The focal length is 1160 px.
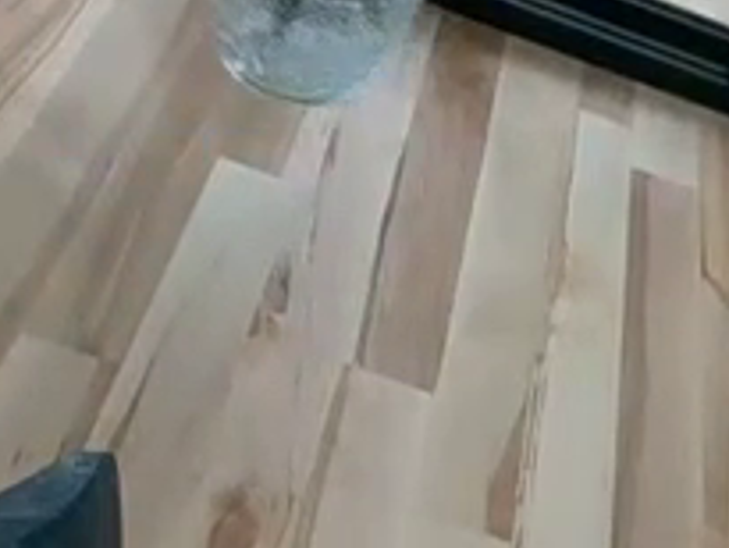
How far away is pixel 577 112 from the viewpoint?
2.297ft

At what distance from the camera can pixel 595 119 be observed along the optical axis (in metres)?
0.702

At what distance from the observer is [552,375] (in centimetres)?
54.7

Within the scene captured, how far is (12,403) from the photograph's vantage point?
45.3cm

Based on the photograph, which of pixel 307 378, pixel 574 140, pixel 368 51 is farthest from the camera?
pixel 574 140

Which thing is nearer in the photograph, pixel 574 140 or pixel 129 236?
pixel 129 236

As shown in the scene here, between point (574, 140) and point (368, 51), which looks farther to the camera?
point (574, 140)

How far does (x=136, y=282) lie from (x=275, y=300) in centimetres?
6.3

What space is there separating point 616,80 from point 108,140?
337 mm

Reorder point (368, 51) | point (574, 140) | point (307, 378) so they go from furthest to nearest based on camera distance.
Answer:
point (574, 140) > point (307, 378) > point (368, 51)

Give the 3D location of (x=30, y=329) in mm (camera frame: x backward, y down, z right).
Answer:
(-480, 23, -139)

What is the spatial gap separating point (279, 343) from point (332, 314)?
0.106 ft

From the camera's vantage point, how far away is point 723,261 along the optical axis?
64.2 centimetres

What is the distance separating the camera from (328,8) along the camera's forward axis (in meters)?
0.388

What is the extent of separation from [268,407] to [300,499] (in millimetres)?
45

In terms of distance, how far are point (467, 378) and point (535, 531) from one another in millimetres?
81

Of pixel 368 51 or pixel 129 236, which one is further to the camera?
pixel 129 236

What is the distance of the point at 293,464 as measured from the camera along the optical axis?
1.544 feet

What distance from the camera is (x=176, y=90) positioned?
0.609m

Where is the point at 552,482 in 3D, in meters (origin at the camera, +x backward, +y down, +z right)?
(-0.503, 0.092, 0.083)

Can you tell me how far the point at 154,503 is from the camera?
0.442m

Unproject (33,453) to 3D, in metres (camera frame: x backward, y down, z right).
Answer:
(-0.441, 0.069, -0.127)

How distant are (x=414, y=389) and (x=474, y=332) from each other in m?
0.052
